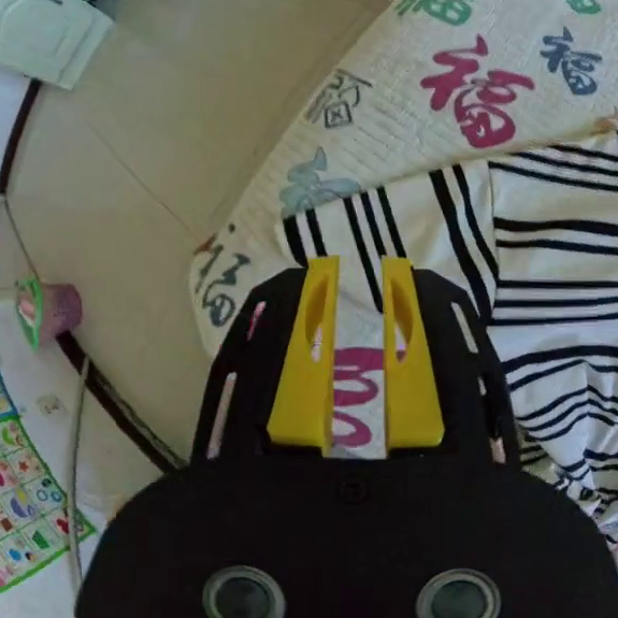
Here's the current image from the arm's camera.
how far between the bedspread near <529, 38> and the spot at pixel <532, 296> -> Looks like 12.5 inches.
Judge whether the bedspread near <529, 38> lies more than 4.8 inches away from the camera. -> yes
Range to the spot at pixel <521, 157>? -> That's 9.3 inches.
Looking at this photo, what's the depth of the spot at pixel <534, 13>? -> The depth is 6.9 inches.
